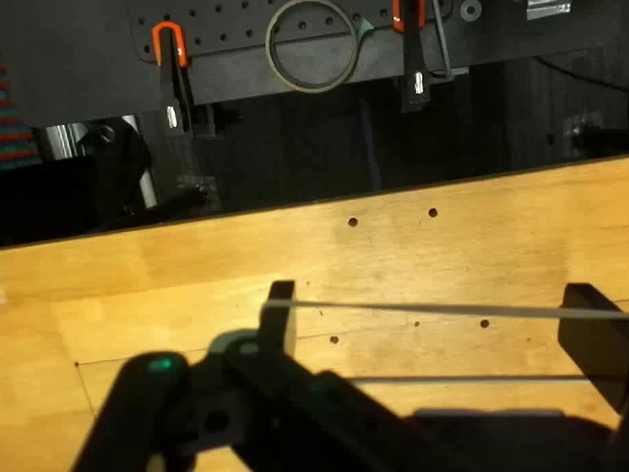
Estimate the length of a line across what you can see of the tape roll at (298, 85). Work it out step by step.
True size ≈ 10.3 cm
Edges: (265, 45), (359, 45)
Apparent size = 359 − 265 = 94 px
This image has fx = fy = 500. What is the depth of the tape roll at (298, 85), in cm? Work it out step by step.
Depth = focal length × true size ÷ apparent size = 500 × 10.3 ÷ 94 = 54.8 cm
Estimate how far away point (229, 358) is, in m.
0.11
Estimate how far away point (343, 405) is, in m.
0.09
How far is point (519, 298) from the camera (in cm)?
50.8
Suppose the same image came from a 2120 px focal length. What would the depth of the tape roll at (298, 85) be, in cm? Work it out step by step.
Depth = focal length × true size ÷ apparent size = 2120 × 10.3 ÷ 94 = 232.3 cm
